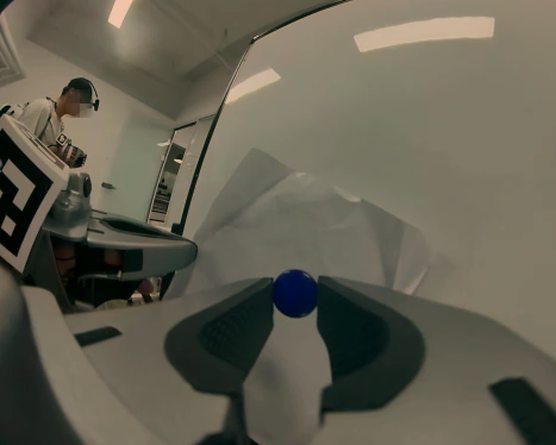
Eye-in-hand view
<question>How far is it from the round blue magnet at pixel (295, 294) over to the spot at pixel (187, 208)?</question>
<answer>Approximately 35.3 cm.</answer>
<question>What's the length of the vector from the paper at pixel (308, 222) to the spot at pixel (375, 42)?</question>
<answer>Approximately 31.7 cm.</answer>
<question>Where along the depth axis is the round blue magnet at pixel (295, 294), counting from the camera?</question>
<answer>Approximately 11.5 cm.</answer>
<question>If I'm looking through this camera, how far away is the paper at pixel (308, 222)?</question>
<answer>Approximately 20.3 cm.</answer>
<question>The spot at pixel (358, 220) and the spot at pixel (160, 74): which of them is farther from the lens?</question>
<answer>The spot at pixel (160, 74).</answer>
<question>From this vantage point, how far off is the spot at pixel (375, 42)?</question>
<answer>Approximately 17.5 cm.</answer>
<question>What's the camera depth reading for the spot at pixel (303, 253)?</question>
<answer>Approximately 20.0 cm.</answer>
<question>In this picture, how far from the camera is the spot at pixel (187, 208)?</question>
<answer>Approximately 38.5 cm.</answer>
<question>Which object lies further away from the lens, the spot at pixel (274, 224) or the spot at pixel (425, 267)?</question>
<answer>The spot at pixel (274, 224).</answer>
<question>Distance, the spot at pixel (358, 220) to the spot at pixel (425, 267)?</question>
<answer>Approximately 7.9 cm.</answer>
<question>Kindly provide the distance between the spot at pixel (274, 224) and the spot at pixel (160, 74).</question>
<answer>Approximately 472.4 cm.</answer>
